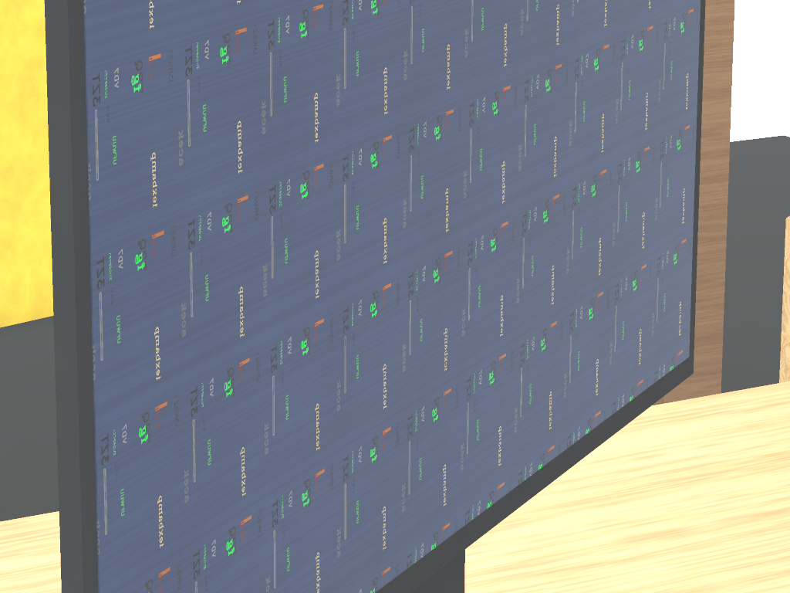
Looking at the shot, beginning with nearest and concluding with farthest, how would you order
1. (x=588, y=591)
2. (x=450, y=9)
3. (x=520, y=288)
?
(x=450, y=9), (x=520, y=288), (x=588, y=591)

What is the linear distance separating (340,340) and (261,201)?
0.290 ft

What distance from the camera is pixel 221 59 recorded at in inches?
35.51

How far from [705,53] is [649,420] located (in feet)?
3.512

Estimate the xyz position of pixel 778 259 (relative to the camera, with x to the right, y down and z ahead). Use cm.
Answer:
(83.2, -8.1, 597.9)

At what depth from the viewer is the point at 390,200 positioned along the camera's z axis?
103.5cm

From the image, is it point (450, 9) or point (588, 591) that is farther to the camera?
point (588, 591)

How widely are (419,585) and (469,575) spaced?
1.246 ft

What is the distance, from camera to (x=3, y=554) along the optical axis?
5.031 feet

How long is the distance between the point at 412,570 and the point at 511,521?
19.66 inches

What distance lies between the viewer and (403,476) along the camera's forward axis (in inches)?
42.32

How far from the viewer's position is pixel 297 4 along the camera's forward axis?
947 millimetres

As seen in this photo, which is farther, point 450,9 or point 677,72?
point 677,72

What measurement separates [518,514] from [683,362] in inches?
9.98

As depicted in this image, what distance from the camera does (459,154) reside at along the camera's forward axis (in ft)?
3.576

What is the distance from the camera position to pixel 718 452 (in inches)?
67.60

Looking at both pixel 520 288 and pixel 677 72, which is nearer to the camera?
pixel 520 288

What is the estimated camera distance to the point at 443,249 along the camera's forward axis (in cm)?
108.7

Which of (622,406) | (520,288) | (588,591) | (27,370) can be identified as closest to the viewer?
(520,288)

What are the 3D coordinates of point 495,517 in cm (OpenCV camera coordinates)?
(4.3, 9.4, 117.0)

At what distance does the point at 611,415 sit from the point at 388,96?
1.029 ft

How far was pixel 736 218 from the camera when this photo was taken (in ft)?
20.829

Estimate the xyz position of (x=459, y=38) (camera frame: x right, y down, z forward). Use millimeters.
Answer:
(25, -101, 1077)
